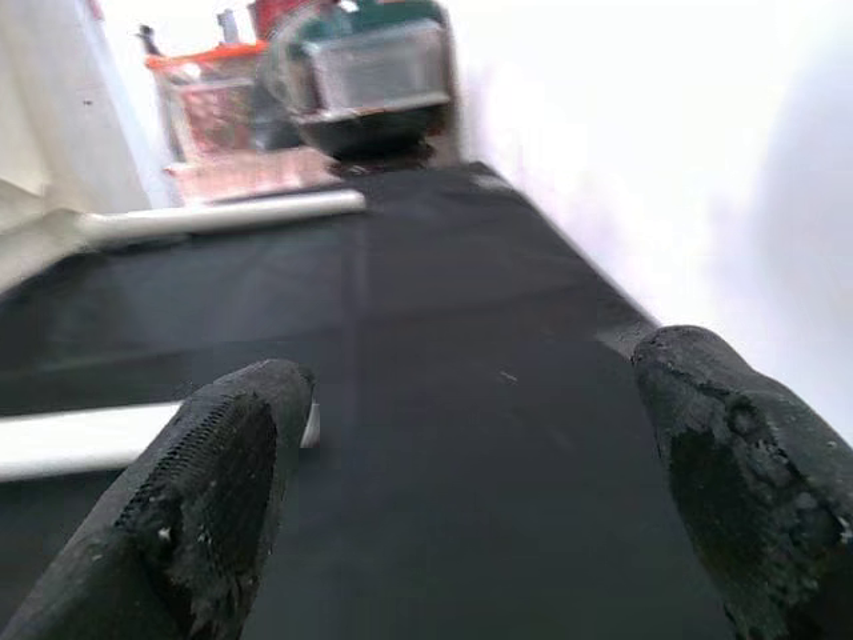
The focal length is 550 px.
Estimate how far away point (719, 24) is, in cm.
24.5
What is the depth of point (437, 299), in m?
0.454
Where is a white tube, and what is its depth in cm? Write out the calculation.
Position in the image: (137, 226)
Endpoints: (81, 231), (365, 204)
Apparent span = sqrt((365 - 81)^2 + (231 - 204)^2) = 285 px
Real span ≈ 38.0 cm
Distance from the camera = focal length * real span / apparent span = 550 * 38.0 / 285 = 73.3 cm
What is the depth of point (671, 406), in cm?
8.4
